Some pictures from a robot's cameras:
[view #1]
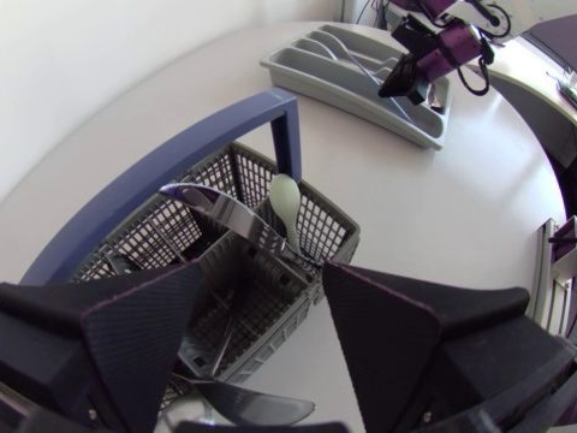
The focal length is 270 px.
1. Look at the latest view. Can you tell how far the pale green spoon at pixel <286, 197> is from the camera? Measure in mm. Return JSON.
{"result_mm": 210}
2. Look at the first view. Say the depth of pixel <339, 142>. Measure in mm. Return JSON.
{"result_mm": 414}
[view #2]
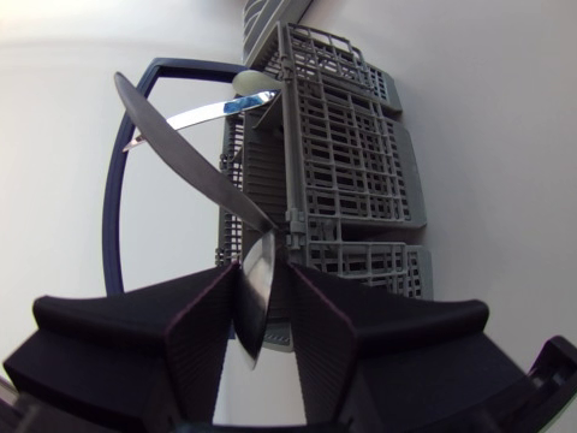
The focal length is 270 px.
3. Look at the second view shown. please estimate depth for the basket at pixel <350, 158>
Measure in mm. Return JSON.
{"result_mm": 163}
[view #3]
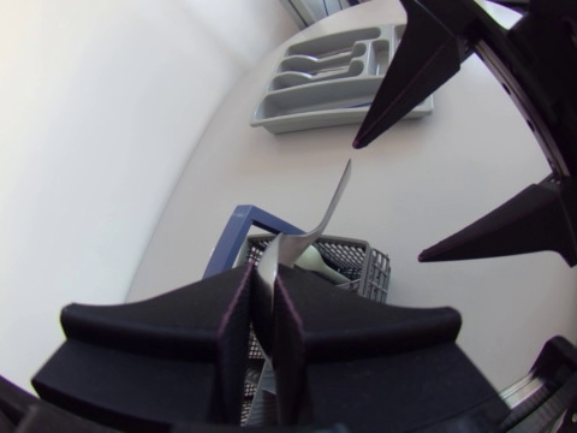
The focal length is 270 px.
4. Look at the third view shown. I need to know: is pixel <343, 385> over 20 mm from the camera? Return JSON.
{"result": true}
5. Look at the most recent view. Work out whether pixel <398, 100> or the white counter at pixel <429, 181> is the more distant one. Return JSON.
{"result": "white counter at pixel <429, 181>"}
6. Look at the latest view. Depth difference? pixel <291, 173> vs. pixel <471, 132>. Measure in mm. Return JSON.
{"result_mm": 163}
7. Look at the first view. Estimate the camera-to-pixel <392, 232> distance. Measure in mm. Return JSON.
{"result_mm": 335}
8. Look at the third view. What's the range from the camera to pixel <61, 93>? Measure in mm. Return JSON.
{"result_mm": 422}
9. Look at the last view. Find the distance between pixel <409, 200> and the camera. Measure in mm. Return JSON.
{"result_mm": 351}
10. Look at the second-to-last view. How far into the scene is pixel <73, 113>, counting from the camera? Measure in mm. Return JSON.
{"result_mm": 559}
